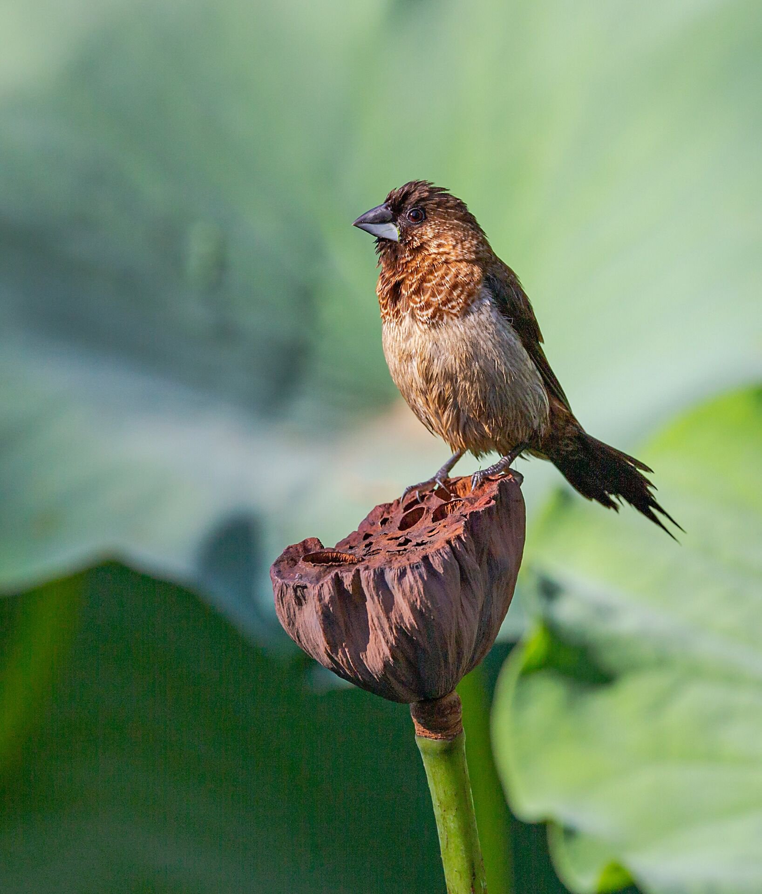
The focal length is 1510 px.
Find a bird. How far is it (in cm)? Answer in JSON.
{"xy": [482, 351], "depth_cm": 36.5}
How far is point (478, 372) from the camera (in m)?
0.364
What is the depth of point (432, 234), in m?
0.364
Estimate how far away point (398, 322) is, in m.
0.363
